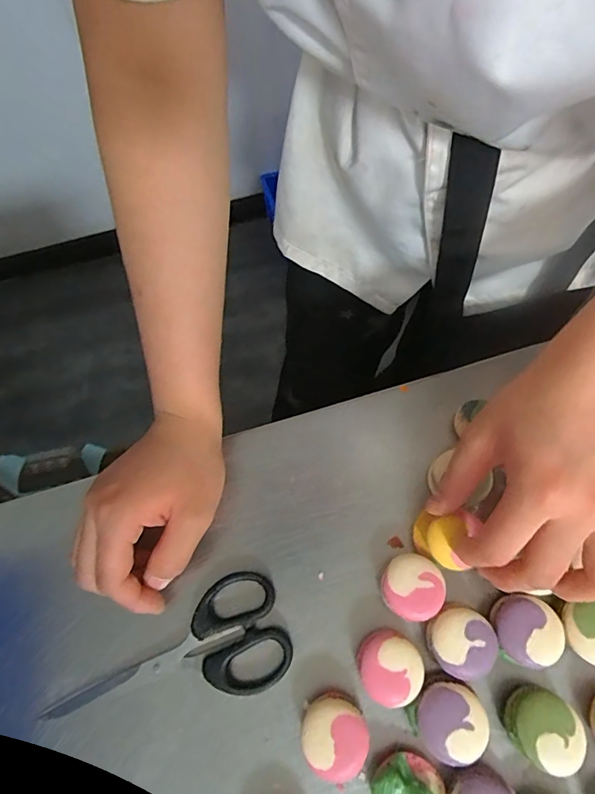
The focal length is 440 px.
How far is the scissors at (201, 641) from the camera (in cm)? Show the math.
Opposite edges: (54, 719), (253, 571)
Physical size across the line of sight ≈ 15.1 cm
Size in the image = √((253 - 54)² + (719 - 571)²) = 248 px
Depth = focal length · physical size / size in the image = 440 · 15.1 / 248 = 26.8 cm
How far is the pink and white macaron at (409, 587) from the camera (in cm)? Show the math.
Opposite edges: (412, 552), (412, 622)
Physical size across the line of sight ≈ 4.4 cm
Size in the image = 622 - 552 = 70 px
Depth = focal length · physical size / size in the image = 440 · 4.4 / 70 = 27.7 cm
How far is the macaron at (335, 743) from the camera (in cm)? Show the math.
Opposite edges: (335, 690), (335, 784)
Physical size across the line of sight ≈ 5.3 cm
Size in the image = 784 - 690 = 94 px
Depth = focal length · physical size / size in the image = 440 · 5.3 / 94 = 24.8 cm
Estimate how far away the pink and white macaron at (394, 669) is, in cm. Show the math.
Opposite edges: (390, 629), (390, 709)
Physical size across the line of sight ≈ 4.7 cm
Size in the image = 709 - 629 = 80 px
Depth = focal length · physical size / size in the image = 440 · 4.7 / 80 = 25.9 cm
